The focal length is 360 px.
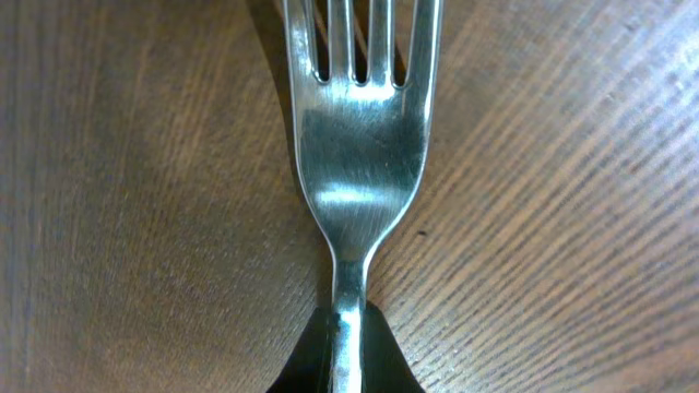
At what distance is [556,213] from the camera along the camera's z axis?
0.241 feet

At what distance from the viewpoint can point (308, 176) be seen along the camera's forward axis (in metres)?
0.071

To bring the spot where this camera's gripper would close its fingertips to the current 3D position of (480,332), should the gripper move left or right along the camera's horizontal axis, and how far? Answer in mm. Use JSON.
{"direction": "right", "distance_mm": 35}

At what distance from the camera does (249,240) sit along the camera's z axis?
89 mm

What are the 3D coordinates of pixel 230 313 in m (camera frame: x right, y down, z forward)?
(-0.034, 0.035, 0.103)

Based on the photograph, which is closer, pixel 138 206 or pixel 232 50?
pixel 232 50

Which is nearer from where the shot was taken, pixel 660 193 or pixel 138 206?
pixel 660 193

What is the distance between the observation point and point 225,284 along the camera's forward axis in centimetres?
9.7

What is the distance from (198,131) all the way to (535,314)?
9.1 cm

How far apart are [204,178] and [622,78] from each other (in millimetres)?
85

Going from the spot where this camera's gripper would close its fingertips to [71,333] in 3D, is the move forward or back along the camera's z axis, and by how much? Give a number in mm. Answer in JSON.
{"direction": "forward", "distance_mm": 24}

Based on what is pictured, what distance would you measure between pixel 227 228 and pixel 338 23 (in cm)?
5.5

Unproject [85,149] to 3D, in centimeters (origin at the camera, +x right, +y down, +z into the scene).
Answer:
(-6.2, -1.1, 8.4)

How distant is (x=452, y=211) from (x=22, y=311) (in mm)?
142

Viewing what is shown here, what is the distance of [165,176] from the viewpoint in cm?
8.4

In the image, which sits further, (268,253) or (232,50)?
(268,253)

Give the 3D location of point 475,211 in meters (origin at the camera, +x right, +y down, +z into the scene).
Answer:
(0.028, 0.003, 0.076)

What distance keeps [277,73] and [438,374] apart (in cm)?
9.1

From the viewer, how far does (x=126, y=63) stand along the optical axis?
0.072 metres

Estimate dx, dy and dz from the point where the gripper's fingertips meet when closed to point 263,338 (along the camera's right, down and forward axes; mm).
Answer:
(-24, 8, 11)

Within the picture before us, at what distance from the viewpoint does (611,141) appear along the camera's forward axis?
0.215 ft

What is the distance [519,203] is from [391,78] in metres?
0.038

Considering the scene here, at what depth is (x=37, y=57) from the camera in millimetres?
75

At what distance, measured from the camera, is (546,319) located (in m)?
0.087

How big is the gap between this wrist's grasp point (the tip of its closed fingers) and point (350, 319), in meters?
0.012
